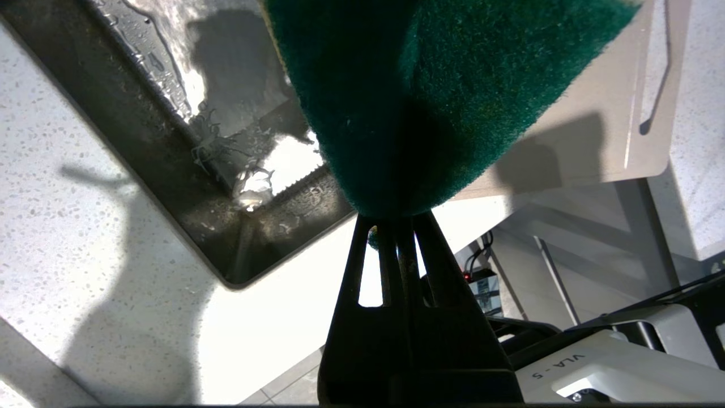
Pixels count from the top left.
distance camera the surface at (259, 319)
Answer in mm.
364
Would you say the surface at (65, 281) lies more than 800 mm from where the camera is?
no
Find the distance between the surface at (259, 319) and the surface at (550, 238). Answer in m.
0.713
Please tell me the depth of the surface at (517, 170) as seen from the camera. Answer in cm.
40.0
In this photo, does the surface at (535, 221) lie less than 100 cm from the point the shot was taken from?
yes
